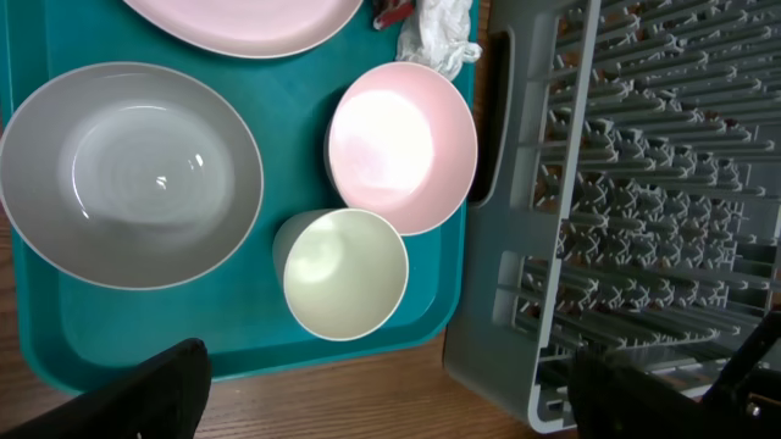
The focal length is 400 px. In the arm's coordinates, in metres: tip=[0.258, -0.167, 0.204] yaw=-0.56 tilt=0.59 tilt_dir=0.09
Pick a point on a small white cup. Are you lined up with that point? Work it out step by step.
Small white cup: pixel (339, 250)
Going straight down, the gripper lands at: (250, 237)
Gap right in the picture ≈ 0.064 m
Gap up in the picture ≈ -0.013 m
Picture right, in the arm's axes = (cos(yaw), sin(yaw)) = (cos(-0.56), sin(-0.56)) = (0.847, -0.531)
Picture up, in the arm's axes = (-sin(yaw), cos(yaw)) = (0.531, 0.847)
Move = gap right * picture right + gap up * picture up = 0.064 * (0.847, -0.531) + (-0.013) * (0.531, 0.847) = (0.047, -0.045) m
New position = tip + move = (0.258, -0.167) + (0.047, -0.045) = (0.305, -0.212) m
Distance to move = sqrt(0.047^2 + (-0.045)^2) = 0.065 m
Lined up (within 0.02 m)? 0.065 >= 0.02, so no
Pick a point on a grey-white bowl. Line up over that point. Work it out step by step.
Grey-white bowl: pixel (131, 168)
Going straight down, the gripper lands at: (250, 237)
Gap right in the picture ≈ -0.069 m
Gap up in the picture ≈ 0.046 m
Picture right, in the arm's axes = (cos(yaw), sin(yaw)) = (cos(-0.56), sin(-0.56)) = (0.847, -0.531)
Picture up, in the arm's axes = (-sin(yaw), cos(yaw)) = (0.531, 0.847)
Move = gap right * picture right + gap up * picture up = -0.069 * (0.847, -0.531) + 0.046 * (0.531, 0.847) = (-0.034, 0.076) m
New position = tip + move = (0.258, -0.167) + (-0.034, 0.076) = (0.224, -0.091) m
Distance to move = sqrt((-0.034)^2 + 0.076^2) = 0.083 m
Lined up before moving (within 0.02 m)? 0.083 >= 0.02, so no
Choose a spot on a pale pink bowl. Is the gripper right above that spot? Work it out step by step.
Pale pink bowl: pixel (403, 135)
Going straight down, the gripper lands at: (250, 237)
Gap right in the picture ≈ 0.121 m
Gap up in the picture ≈ 0.077 m
Picture right, in the arm's axes = (cos(yaw), sin(yaw)) = (cos(-0.56), sin(-0.56)) = (0.847, -0.531)
Picture up, in the arm's axes = (-sin(yaw), cos(yaw)) = (0.531, 0.847)
Move = gap right * picture right + gap up * picture up = 0.121 * (0.847, -0.531) + 0.077 * (0.531, 0.847) = (0.143, 0.001) m
New position = tip + move = (0.258, -0.167) + (0.143, 0.001) = (0.401, -0.166) m
Distance to move = sqrt(0.143^2 + 0.001^2) = 0.143 m
Lined up (within 0.02 m)? 0.143 >= 0.02, so no
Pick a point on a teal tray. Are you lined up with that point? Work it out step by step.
Teal tray: pixel (93, 328)
Going straight down, the gripper lands at: (250, 237)
Gap right in the picture ≈ -0.095 m
Gap up in the picture ≈ -0.052 m
Picture right, in the arm's axes = (cos(yaw), sin(yaw)) = (cos(-0.56), sin(-0.56)) = (0.847, -0.531)
Picture up, in the arm's axes = (-sin(yaw), cos(yaw)) = (0.531, 0.847)
Move = gap right * picture right + gap up * picture up = -0.095 * (0.847, -0.531) + (-0.052) * (0.531, 0.847) = (-0.108, 0.006) m
New position = tip + move = (0.258, -0.167) + (-0.108, 0.006) = (0.150, -0.161) m
Distance to move = sqrt((-0.108)^2 + 0.006^2) = 0.108 m
Lined up (within 0.02 m)? 0.108 >= 0.02, so no
